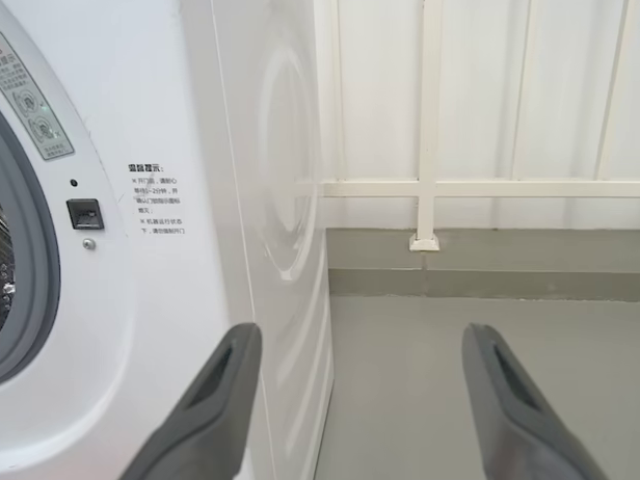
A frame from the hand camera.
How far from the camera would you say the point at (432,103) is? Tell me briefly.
120.9 cm from the camera.
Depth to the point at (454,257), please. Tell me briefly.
129.6 cm from the camera.
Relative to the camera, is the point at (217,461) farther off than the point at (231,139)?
No.
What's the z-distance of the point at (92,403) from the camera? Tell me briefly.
I'd estimate 44.0 cm.
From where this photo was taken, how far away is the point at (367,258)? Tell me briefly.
The camera is 130.9 cm from the point at (367,258).
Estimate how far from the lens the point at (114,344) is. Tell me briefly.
About 41.5 cm.
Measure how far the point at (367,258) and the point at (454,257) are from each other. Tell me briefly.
My estimate is 22.4 cm.
